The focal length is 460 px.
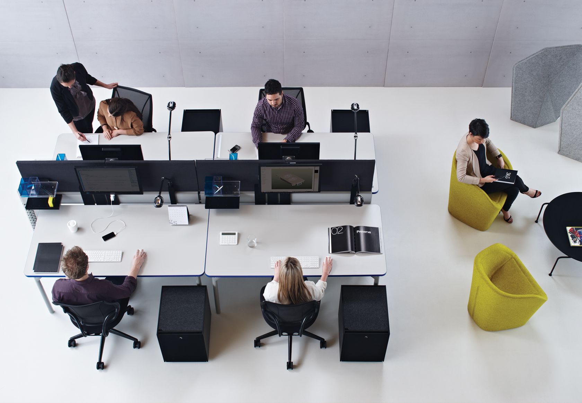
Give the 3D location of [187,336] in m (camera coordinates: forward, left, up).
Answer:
(3.29, 0.74, -0.97)

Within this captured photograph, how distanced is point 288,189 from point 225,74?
113 inches

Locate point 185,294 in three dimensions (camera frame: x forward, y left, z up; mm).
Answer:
(3465, 797, -698)

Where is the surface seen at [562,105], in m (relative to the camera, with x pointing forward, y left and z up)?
(5.42, -3.19, 1.13)

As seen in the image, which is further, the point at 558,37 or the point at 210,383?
the point at 558,37

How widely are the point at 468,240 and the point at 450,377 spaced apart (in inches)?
56.3

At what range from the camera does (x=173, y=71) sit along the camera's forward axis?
586 cm

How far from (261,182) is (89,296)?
146 cm

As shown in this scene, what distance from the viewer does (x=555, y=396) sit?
3293 millimetres

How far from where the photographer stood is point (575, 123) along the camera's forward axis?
16.2 ft

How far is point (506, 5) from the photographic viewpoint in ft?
17.5

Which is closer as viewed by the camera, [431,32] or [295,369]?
[295,369]

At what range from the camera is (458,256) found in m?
4.25

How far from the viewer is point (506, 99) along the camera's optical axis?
5863 mm

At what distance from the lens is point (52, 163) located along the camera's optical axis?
3.61 meters

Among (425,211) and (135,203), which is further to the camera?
(425,211)

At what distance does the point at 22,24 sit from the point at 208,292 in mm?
4107

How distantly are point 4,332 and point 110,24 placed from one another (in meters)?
3.61

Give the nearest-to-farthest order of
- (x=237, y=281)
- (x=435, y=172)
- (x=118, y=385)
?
(x=118, y=385), (x=237, y=281), (x=435, y=172)

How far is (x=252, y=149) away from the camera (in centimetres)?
425

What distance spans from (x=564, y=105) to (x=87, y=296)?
4.97 metres

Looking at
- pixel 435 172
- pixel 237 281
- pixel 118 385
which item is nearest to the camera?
pixel 118 385

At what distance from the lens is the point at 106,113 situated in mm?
4316
